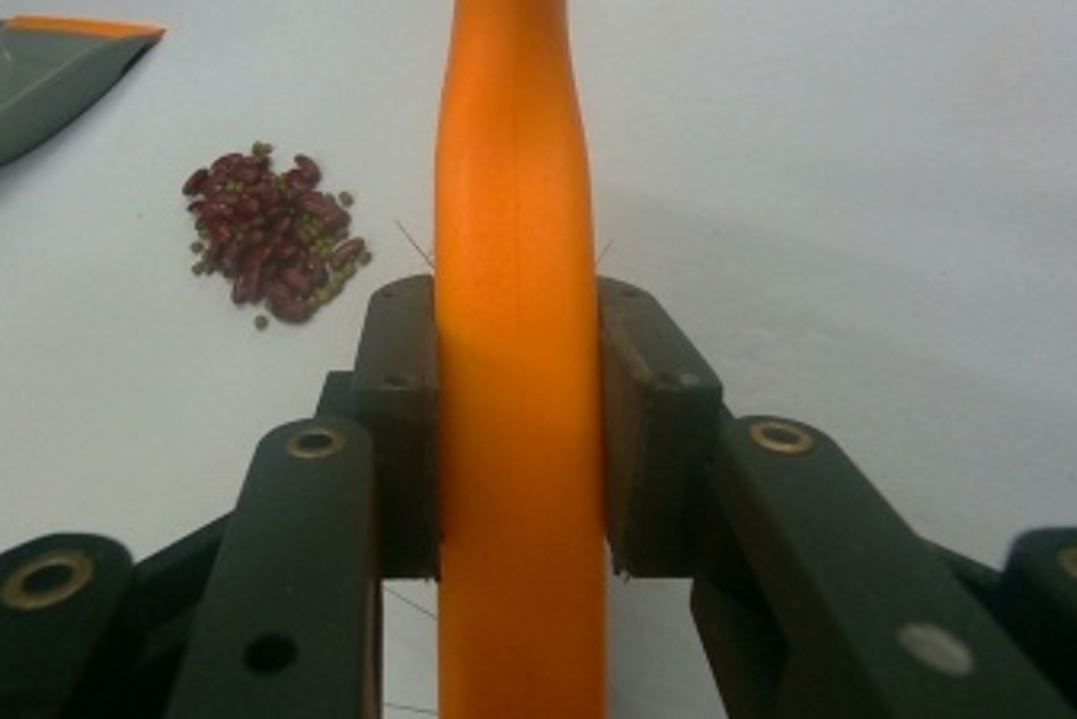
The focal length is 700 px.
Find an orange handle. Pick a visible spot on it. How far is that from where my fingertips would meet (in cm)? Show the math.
Where the fingertips would meet: pixel (510, 395), depth ≈ 11.2 cm
Orange handle: pixel (519, 432), depth ≈ 8.7 cm
Forward = object depth - fingertip depth = 8.7 - 11.2 = -2.5 cm
Right of the fingertips ≈ -0.1 cm
Down from the fingertips ≈ 0.3 cm
Distance = √(forward² + right² + down²) = √((-2.5)² + (-0.1)² + 0.3²) = 2.5 cm
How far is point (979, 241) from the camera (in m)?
0.171
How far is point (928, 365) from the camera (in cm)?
16.2
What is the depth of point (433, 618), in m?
0.174
